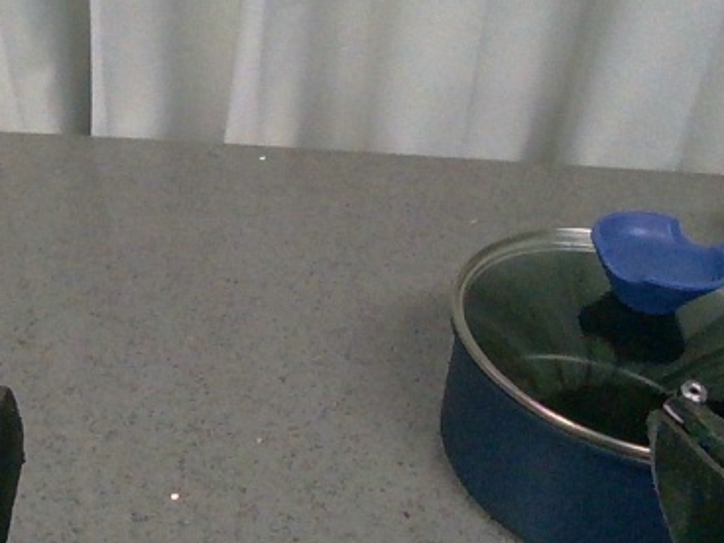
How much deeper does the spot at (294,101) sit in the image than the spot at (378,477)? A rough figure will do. 306 millimetres
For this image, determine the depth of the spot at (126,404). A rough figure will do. 434 millimetres
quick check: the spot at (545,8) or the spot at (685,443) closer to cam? the spot at (685,443)
